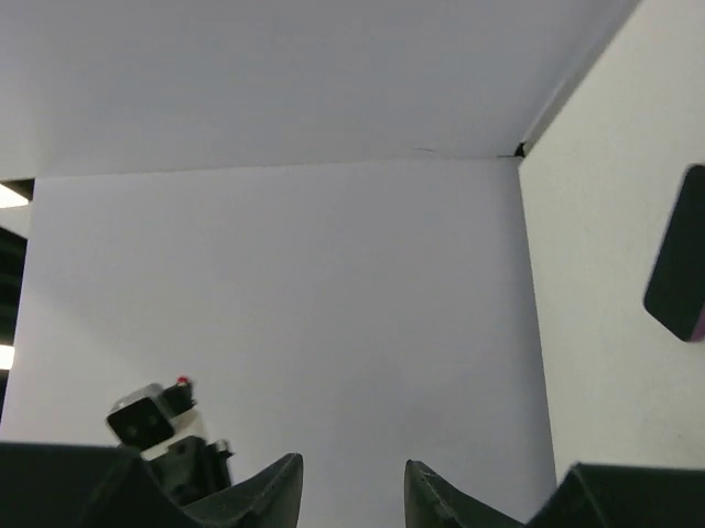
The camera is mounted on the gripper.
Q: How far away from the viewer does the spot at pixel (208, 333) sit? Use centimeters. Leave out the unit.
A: 57.5
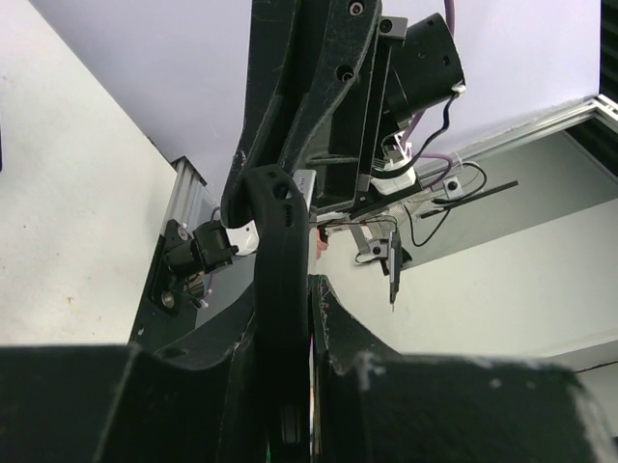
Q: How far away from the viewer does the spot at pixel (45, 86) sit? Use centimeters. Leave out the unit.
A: 57.2
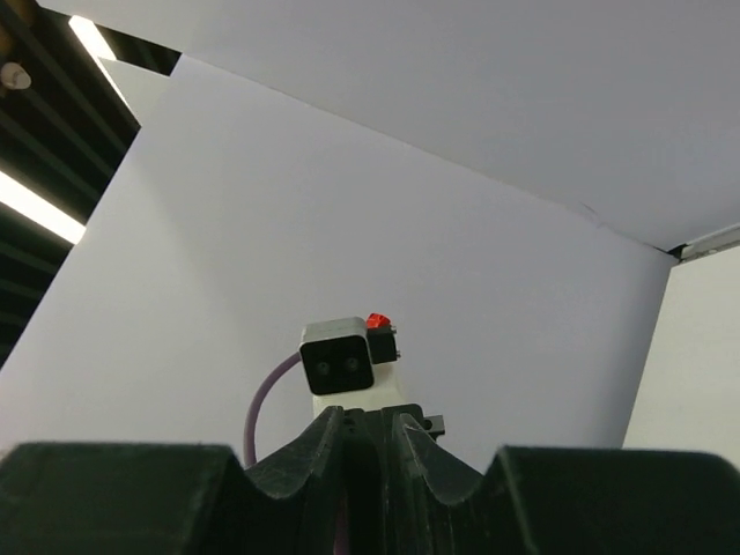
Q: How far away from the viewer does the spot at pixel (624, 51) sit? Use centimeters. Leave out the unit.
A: 50.4
